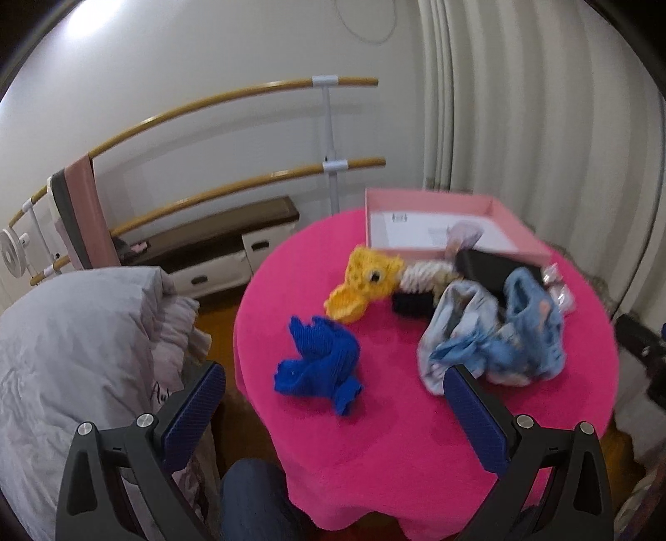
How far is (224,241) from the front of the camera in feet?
4.031

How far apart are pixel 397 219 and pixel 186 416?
49.0cm

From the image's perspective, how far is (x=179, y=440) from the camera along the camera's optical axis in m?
0.064

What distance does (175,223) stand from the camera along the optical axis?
132.0 cm

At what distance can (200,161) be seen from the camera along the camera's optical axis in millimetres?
1183

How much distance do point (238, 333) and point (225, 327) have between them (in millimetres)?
1085

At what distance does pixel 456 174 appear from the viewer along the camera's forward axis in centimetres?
126.5

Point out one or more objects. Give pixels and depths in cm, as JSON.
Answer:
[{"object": "pink-draped table", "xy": [416, 437], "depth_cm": 19.7}, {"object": "yellow knit toy", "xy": [366, 287], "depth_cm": 27.7}]

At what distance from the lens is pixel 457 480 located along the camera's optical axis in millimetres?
158

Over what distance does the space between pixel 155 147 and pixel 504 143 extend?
182.1cm

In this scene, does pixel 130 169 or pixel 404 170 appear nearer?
pixel 130 169

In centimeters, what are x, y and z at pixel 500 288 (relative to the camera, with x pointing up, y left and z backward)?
(0.2, -18.3, -24.6)

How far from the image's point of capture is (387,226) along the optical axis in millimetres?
470

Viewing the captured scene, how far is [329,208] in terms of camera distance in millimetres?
1629

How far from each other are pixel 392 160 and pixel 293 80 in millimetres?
901

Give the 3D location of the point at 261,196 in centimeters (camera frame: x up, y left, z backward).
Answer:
(55.2, 43.2, -143.3)

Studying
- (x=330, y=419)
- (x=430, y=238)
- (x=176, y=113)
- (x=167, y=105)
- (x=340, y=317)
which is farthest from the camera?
(x=167, y=105)

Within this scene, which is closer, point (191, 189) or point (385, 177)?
point (191, 189)
